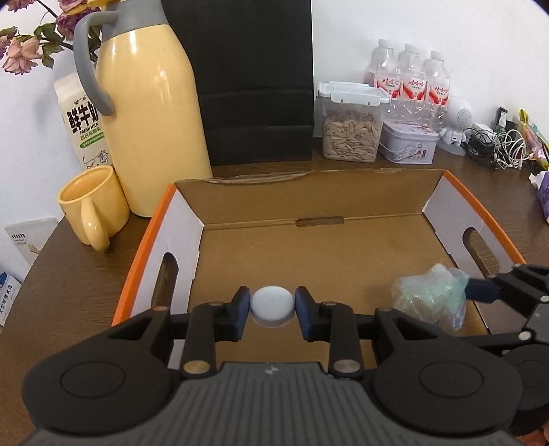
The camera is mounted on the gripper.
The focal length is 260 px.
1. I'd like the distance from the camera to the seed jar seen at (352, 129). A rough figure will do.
0.38 m
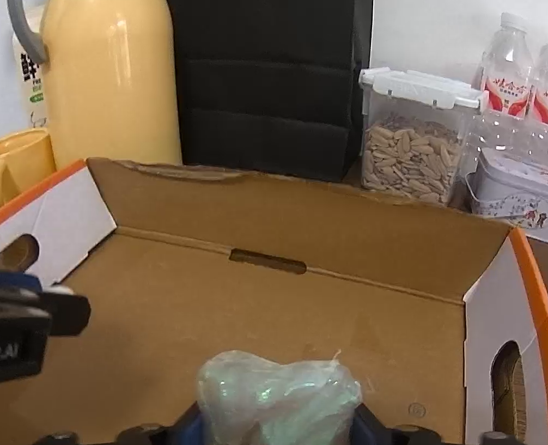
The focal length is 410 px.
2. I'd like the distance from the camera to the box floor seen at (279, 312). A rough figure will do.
0.25 m
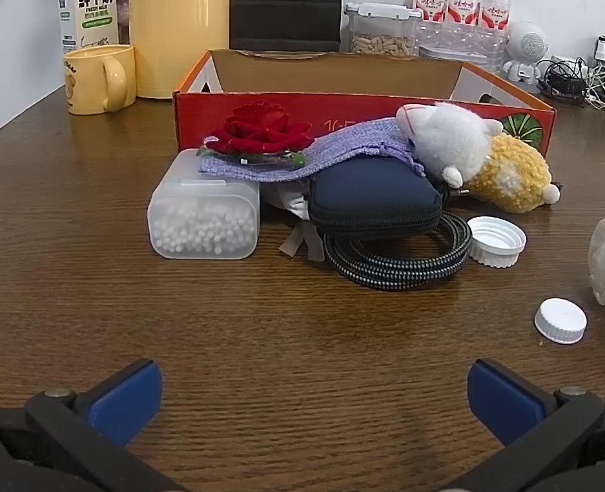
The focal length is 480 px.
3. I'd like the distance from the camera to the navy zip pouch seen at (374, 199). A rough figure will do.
0.25 m
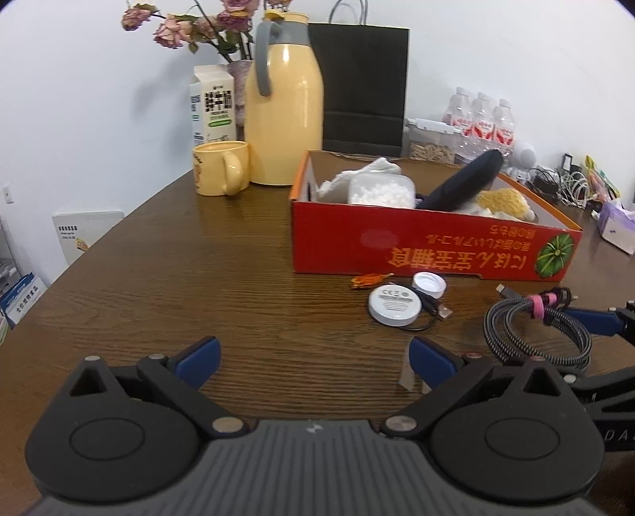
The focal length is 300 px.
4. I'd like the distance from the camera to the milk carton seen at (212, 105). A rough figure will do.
0.49 m
